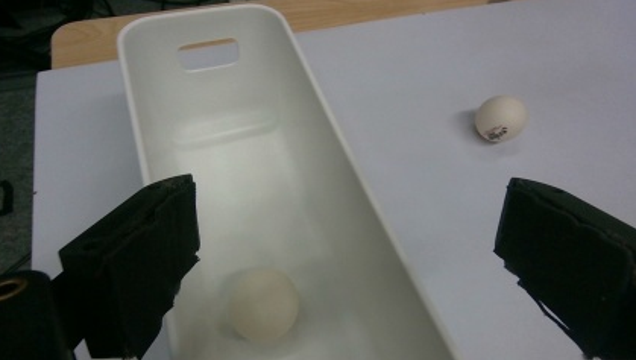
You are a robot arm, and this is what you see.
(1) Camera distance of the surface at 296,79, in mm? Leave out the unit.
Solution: 206
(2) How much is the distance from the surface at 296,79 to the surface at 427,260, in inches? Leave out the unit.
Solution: 6.1
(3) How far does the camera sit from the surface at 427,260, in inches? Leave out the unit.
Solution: 9.3
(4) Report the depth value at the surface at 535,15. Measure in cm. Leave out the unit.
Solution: 41.3
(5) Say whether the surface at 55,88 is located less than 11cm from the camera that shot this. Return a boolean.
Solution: False
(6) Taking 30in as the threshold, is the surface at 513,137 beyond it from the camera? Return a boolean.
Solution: False
